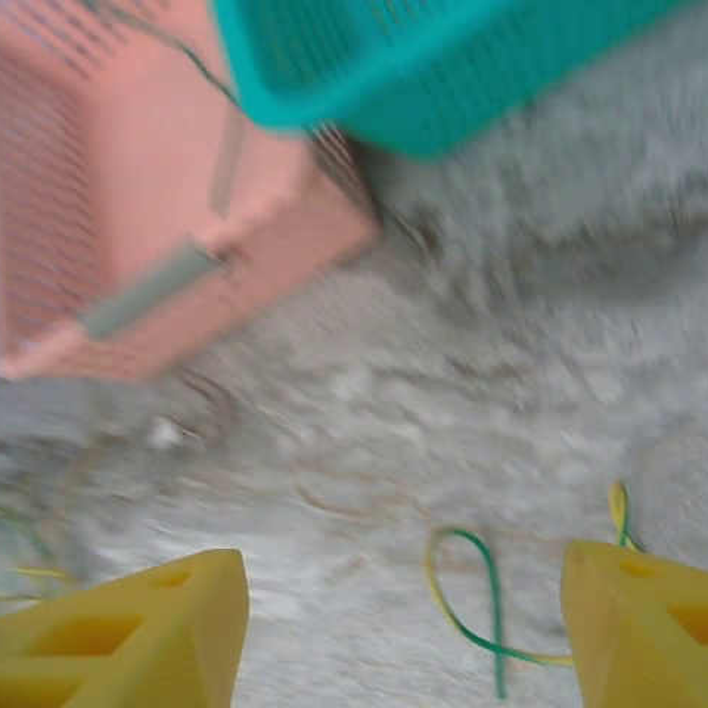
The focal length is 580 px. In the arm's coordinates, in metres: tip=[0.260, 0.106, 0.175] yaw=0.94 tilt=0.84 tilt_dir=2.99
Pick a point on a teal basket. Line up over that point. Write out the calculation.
Teal basket: at (410, 74)
Spot straight below the gripper: (586, 538)
Error right in the image ≈ -0.024 m
Error up in the image ≈ 0.157 m
Image right, in the arm's axes = (cos(yaw), sin(yaw)) = (cos(0.94), sin(0.94)) = (0.590, 0.808)
Image up, in the arm's axes = (-sin(yaw), cos(yaw)) = (-0.808, 0.590)
Move = error right * image right + error up * image up = -0.024 * (0.590, 0.808) + 0.157 * (-0.808, 0.590) = (-0.141, 0.073) m
New position = tip + move = (0.260, 0.106) + (-0.141, 0.073) = (0.119, 0.179) m
Distance to move = sqrt((-0.141)^2 + 0.073^2) = 0.159 m
Lined up already (within 0.02 m)? 0.159 >= 0.02, so no
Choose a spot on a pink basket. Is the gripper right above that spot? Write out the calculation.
Pink basket: at (154, 220)
Spot straight below the gripper: (586, 538)
Error right in the image ≈ -0.262 m
Error up in the image ≈ 0.209 m
Image right, in the arm's axes = (cos(yaw), sin(yaw)) = (cos(0.94), sin(0.94)) = (0.590, 0.808)
Image up, in the arm's axes = (-sin(yaw), cos(yaw)) = (-0.808, 0.590)
Move = error right * image right + error up * image up = -0.262 * (0.590, 0.808) + 0.209 * (-0.808, 0.590) = (-0.323, -0.088) m
New position = tip + move = (0.260, 0.106) + (-0.323, -0.088) = (-0.063, 0.018) m
Distance to move = sqrt((-0.323)^2 + (-0.088)^2) = 0.335 m
Lined up (within 0.02 m)? 0.335 >= 0.02, so no
